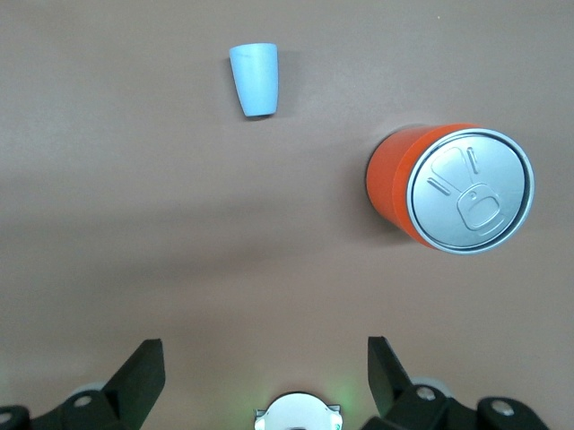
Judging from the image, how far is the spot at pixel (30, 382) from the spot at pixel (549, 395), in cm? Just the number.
110.6
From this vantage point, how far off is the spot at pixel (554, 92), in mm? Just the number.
605
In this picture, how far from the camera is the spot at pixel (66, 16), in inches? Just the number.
23.0
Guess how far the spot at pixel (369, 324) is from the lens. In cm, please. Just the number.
70.5
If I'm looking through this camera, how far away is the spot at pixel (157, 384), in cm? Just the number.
14.5
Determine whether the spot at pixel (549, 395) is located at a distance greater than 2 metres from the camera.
No.
